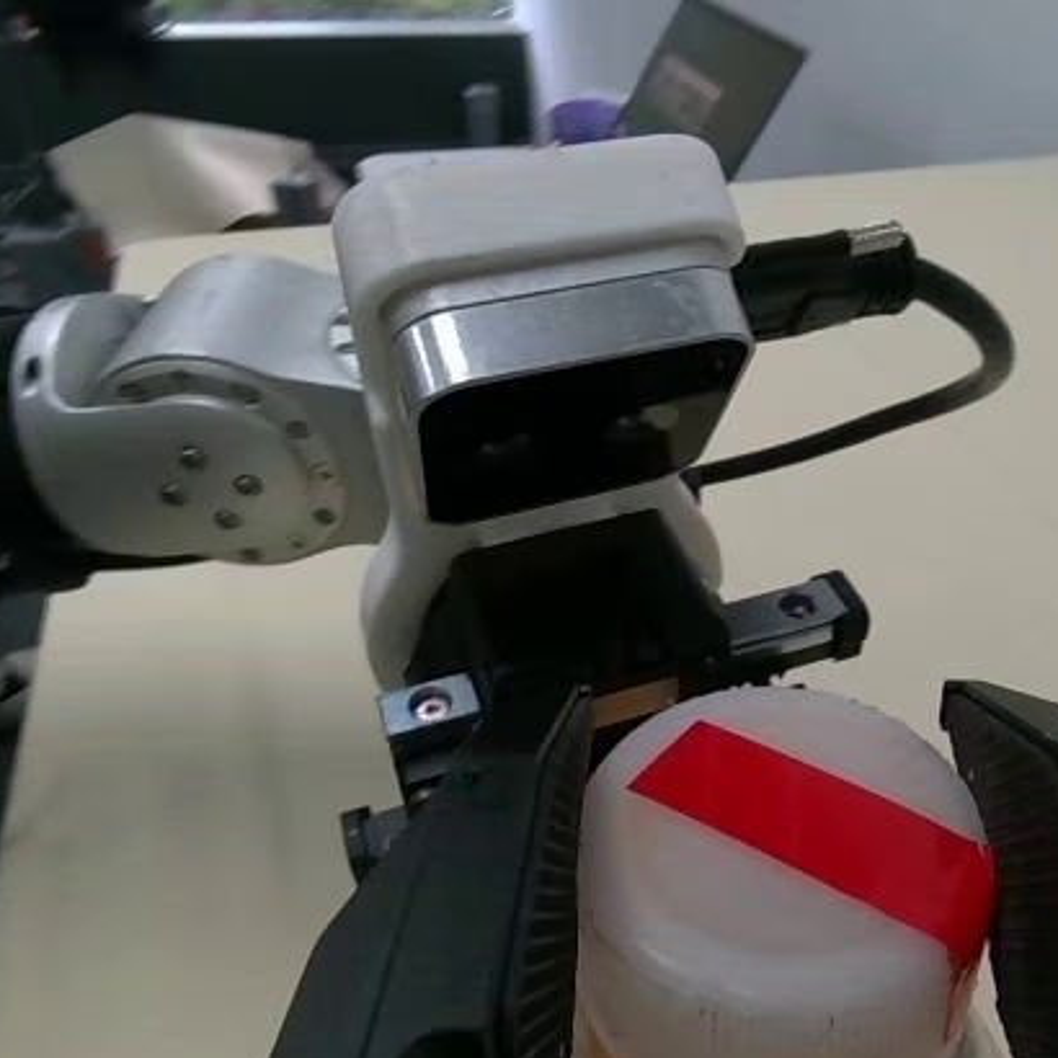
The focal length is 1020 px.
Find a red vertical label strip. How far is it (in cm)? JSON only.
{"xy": [870, 850], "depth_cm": 8.5}
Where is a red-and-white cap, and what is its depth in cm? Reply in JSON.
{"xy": [790, 865], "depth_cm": 8.5}
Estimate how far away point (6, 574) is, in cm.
25.9
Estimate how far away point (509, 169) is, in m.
0.117
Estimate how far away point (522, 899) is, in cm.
6.7
